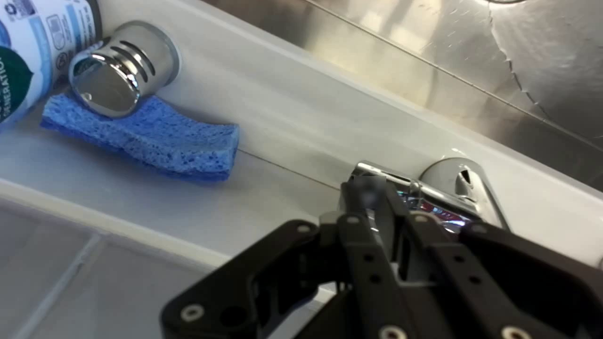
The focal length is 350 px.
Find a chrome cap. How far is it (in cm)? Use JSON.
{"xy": [125, 68], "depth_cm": 19.9}
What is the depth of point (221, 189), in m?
0.256
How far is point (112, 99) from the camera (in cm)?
20.5
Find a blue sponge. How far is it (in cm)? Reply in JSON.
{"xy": [155, 141], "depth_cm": 22.0}
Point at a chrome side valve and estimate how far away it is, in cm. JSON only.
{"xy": [442, 199], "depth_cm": 22.4}
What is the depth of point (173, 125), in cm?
25.0
